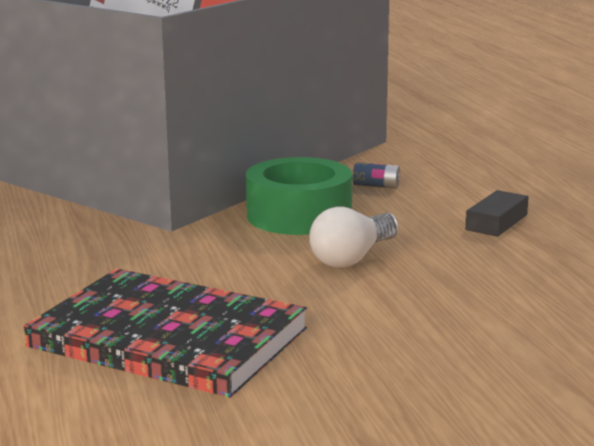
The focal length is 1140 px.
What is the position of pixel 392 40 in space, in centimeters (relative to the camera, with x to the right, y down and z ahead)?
(17.3, -33.0, 206.3)

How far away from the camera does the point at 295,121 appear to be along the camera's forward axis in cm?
129.8

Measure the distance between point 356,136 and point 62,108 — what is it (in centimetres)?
37.6

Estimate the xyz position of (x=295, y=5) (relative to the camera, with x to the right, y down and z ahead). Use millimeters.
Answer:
(-2, -240, 1253)

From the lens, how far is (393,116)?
157.8cm

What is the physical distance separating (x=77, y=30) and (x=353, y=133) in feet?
1.264

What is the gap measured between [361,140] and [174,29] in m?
0.379

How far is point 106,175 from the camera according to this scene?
3.956 feet

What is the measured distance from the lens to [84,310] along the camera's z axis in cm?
94.4

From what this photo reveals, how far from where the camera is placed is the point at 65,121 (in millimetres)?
1223

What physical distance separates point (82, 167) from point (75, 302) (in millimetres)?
301

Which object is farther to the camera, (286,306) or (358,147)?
(358,147)

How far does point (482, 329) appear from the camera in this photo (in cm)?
95.3

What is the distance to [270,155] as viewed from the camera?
4.183 feet

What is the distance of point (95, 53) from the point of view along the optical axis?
1.162 meters

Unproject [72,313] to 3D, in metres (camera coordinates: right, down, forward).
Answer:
(-0.186, 0.075, 0.939)

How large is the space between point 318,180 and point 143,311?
13.59 inches

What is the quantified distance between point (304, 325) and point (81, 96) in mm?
401

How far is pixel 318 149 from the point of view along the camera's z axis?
4.420 feet
